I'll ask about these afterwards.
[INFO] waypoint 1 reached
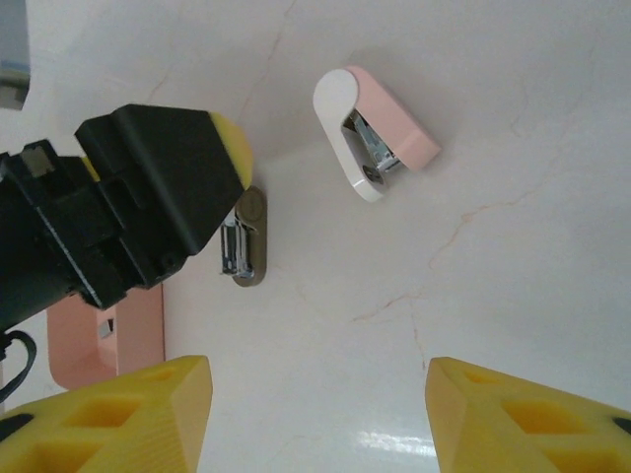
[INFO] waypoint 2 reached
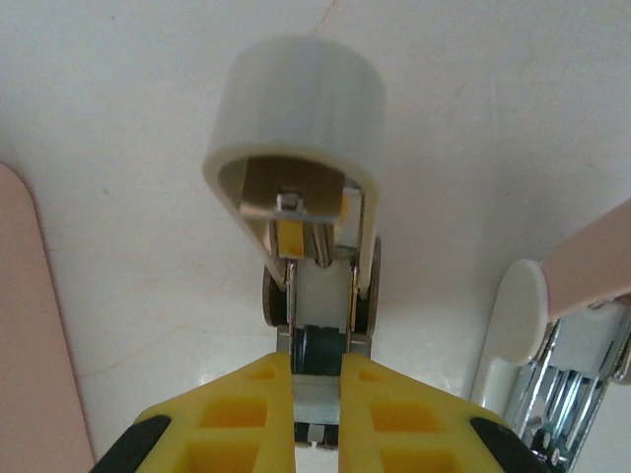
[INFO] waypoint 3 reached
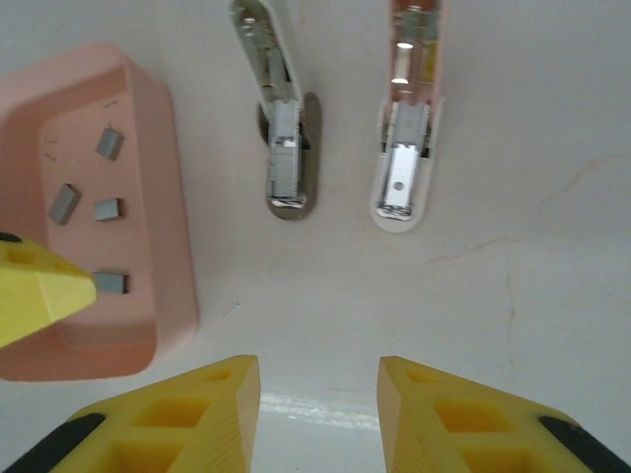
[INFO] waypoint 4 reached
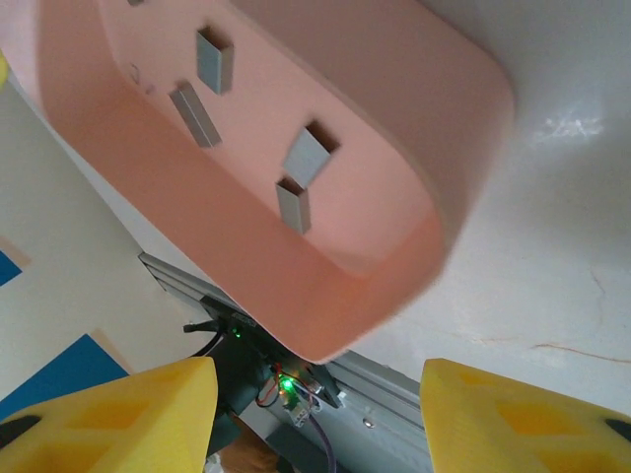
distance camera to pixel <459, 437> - 70mm
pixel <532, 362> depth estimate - 134mm
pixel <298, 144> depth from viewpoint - 139mm
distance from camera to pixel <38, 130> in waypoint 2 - 119mm
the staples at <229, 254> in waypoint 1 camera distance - 250mm
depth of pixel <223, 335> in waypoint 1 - 281mm
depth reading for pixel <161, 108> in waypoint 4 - 195mm
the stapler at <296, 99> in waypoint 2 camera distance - 48mm
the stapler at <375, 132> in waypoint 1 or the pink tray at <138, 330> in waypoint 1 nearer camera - The stapler
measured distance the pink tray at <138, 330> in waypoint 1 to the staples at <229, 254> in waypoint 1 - 117mm
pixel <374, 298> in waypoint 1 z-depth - 209mm
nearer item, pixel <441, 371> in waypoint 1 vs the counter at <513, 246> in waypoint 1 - Pixel <441, 371> in waypoint 1
